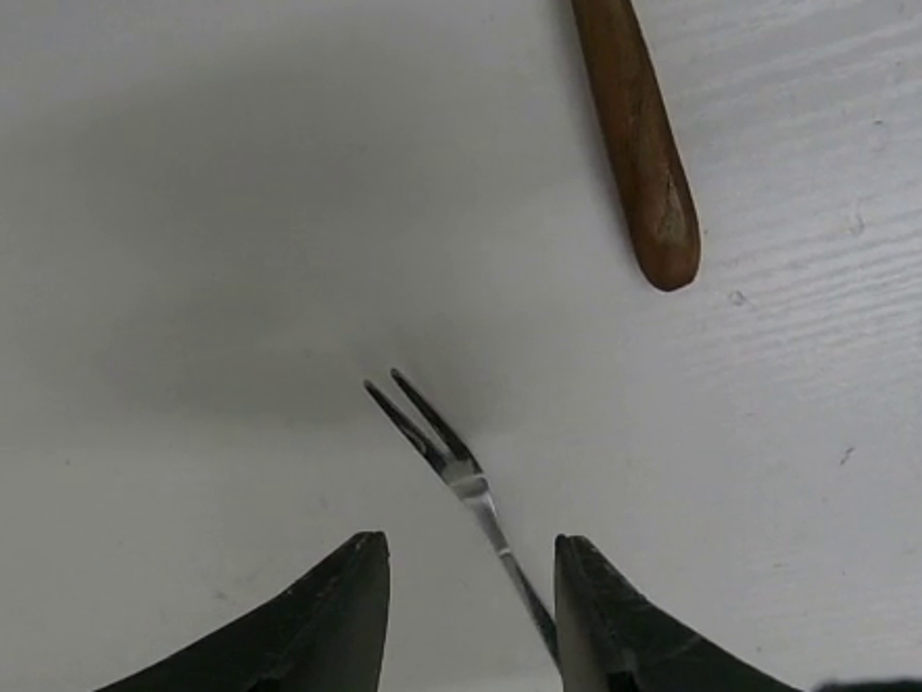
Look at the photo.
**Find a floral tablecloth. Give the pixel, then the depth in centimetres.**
The camera can't see the floral tablecloth from here.

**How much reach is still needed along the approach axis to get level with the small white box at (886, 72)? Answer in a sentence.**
This photo doesn't show any small white box.

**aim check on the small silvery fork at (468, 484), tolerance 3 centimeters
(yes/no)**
yes

